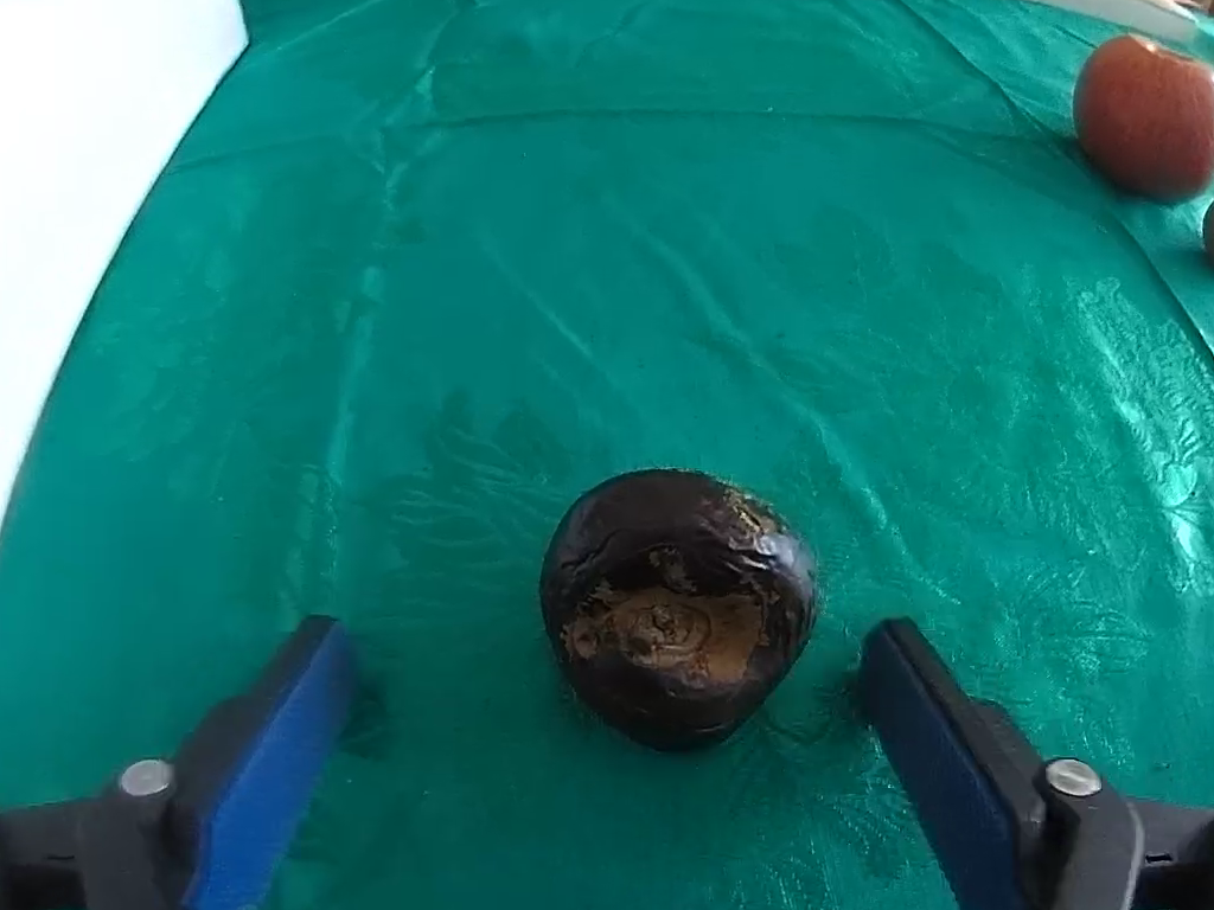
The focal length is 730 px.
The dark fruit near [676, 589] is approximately 4.0 cm in width.
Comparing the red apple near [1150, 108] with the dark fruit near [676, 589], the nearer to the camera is the dark fruit.
